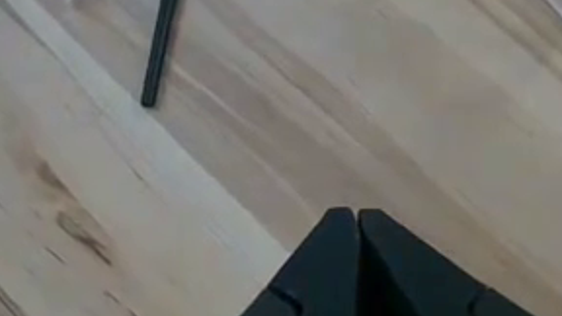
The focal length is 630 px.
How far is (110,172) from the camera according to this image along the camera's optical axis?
24.5cm

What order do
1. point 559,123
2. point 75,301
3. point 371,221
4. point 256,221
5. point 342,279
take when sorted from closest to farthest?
point 342,279 < point 371,221 < point 559,123 < point 256,221 < point 75,301

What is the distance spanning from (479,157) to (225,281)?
0.097m

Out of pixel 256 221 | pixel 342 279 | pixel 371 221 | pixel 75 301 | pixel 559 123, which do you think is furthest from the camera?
pixel 75 301

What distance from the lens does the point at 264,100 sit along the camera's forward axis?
227 mm

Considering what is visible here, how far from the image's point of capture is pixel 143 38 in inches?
9.70

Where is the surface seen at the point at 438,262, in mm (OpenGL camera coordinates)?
(21, -14, -83)

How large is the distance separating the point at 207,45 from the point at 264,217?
0.223ft

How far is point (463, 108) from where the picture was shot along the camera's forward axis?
204 millimetres

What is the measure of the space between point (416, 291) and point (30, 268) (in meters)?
0.213

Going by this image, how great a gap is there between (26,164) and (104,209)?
4.1cm

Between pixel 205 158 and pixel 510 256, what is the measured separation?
0.109m

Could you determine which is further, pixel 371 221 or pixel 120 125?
pixel 120 125

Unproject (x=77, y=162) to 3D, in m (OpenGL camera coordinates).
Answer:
(-0.079, -0.002, -0.250)

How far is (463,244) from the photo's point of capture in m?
0.200

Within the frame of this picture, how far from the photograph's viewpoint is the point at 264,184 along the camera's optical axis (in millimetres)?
224

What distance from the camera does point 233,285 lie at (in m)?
0.224

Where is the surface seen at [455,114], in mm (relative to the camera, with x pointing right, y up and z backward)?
(57, 14, -205)

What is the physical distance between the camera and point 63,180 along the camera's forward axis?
251mm

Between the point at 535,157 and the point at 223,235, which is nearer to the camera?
the point at 535,157

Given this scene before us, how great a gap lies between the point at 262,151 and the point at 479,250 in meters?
0.080

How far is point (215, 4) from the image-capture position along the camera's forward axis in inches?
9.36

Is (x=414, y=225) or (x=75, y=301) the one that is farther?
(x=75, y=301)
